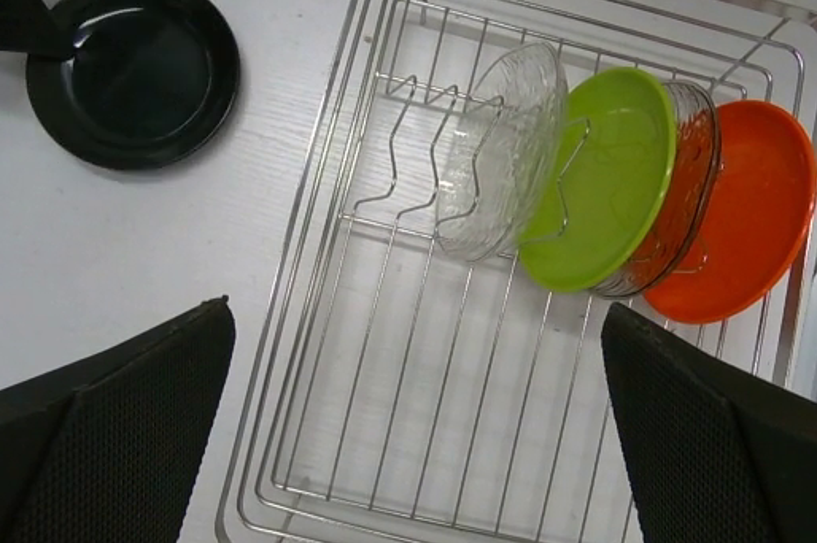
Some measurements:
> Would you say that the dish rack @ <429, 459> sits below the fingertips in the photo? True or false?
True.
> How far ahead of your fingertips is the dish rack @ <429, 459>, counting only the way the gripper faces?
8.7cm.
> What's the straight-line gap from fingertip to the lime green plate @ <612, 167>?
26.6cm.
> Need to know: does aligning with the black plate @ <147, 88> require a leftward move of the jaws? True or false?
True.
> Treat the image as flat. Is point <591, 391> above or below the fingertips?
Below.
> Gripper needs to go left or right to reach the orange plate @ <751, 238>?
Right.
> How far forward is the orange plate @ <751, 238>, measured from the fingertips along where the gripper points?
15.7cm.
